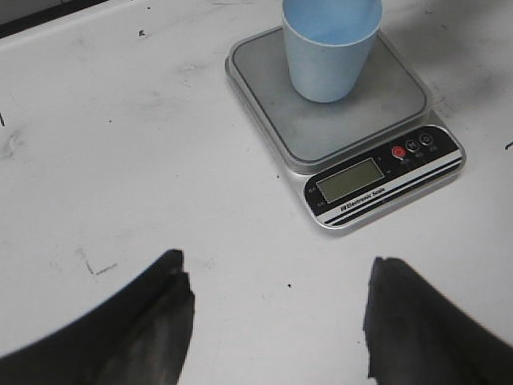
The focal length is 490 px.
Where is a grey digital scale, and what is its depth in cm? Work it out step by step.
Position in the image: (368, 152)
Edges: (276, 151), (412, 72)
Span in pixels = √((412 - 276)² + (151 - 72)²) = 157 px
True span ≈ 14.3 cm
Depth = focal length · true span / span in pixels = 490 · 14.3 / 157 = 44.6 cm
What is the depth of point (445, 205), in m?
0.41
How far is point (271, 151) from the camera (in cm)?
43.6
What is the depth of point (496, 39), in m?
0.51
